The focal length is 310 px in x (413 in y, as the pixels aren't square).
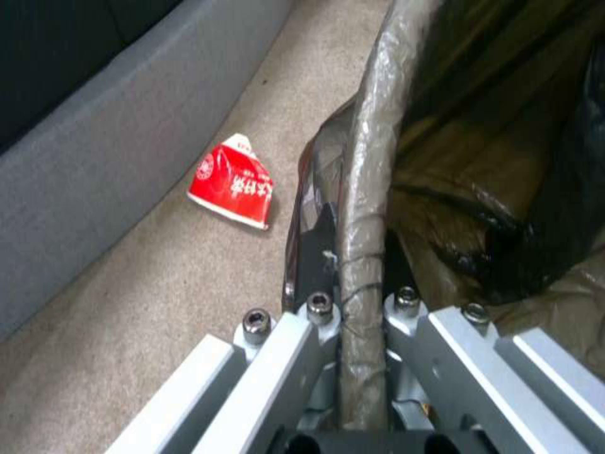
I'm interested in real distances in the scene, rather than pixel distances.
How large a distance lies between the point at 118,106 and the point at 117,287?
0.207m

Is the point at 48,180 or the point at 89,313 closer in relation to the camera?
the point at 48,180

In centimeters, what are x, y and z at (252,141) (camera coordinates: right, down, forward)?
(-10.2, -13.5, 62.9)

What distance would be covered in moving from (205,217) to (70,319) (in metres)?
0.231

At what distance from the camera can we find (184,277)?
0.478m

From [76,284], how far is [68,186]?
0.135 m

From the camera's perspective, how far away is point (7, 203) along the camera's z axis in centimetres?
36.5

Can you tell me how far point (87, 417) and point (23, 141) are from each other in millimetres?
271

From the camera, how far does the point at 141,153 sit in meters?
0.491

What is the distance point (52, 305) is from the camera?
18.49 inches

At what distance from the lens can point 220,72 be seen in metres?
0.605

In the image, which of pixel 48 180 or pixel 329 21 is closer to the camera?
pixel 48 180

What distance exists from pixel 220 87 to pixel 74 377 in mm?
446

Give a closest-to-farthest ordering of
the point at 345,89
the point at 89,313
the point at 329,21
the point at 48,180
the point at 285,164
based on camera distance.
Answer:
the point at 48,180 < the point at 89,313 < the point at 285,164 < the point at 345,89 < the point at 329,21

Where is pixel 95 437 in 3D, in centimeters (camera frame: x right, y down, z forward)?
(-26.0, 19.6, 38.0)

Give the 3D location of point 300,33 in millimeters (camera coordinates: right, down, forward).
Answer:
(-6, -400, 832)

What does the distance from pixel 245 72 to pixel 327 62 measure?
0.203 meters

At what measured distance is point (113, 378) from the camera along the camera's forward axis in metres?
0.417

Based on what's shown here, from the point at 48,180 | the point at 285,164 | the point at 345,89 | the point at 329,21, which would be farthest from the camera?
the point at 329,21

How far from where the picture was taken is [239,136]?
1.686 feet

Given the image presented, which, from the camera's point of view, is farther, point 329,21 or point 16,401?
point 329,21

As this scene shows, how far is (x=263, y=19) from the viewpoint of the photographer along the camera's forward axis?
725mm

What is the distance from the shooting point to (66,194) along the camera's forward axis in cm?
41.7
